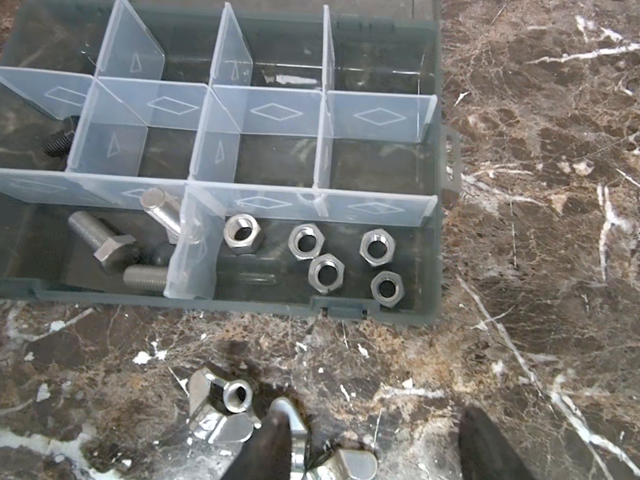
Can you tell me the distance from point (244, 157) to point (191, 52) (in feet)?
0.32

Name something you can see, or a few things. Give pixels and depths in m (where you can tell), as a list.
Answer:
- wing nuts [225,406]: 0.231 m
- box [257,302]
- dark screw [59,141]: 0.282 m

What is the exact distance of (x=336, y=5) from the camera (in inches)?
12.02

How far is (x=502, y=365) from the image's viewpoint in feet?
0.71

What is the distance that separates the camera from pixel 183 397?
24.4cm

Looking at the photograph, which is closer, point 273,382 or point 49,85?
point 273,382

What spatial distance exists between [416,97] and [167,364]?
0.756 feet

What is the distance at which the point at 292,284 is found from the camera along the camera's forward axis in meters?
0.25

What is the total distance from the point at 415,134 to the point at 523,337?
0.16m

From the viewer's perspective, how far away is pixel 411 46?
25.1 centimetres

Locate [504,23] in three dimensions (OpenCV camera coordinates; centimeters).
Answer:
(16.4, -18.1, 28.0)

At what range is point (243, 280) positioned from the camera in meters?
0.25

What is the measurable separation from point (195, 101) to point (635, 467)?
0.36m

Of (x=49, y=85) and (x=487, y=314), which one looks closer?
(x=487, y=314)

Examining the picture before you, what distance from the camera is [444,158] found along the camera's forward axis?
0.682 feet

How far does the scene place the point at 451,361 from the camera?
0.729ft

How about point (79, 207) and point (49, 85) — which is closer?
point (49, 85)

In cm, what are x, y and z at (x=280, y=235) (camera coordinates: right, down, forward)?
(-2.6, -0.3, 25.8)
